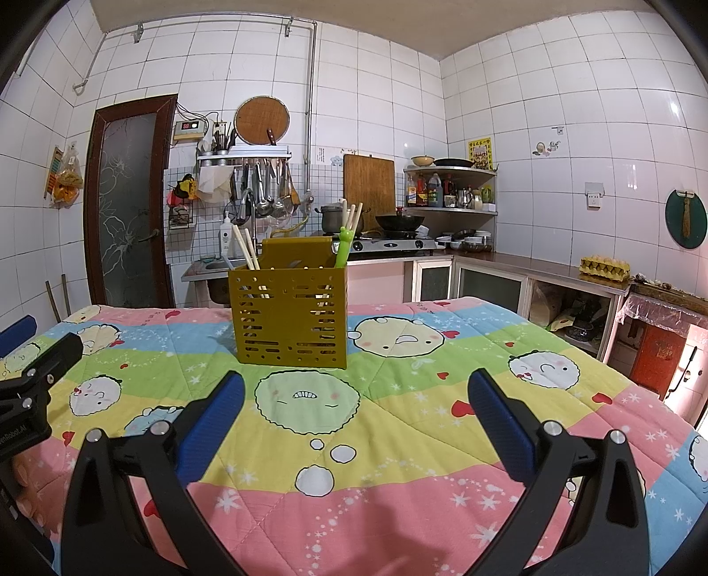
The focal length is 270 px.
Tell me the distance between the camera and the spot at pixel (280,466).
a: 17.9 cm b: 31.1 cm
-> a
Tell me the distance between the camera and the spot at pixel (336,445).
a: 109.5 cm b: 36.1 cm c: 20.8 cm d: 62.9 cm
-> c
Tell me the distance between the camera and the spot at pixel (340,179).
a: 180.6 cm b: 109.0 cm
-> a
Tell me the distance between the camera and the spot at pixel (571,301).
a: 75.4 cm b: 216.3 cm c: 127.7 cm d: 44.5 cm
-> c
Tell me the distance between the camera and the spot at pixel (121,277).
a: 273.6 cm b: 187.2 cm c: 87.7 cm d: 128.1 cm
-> d
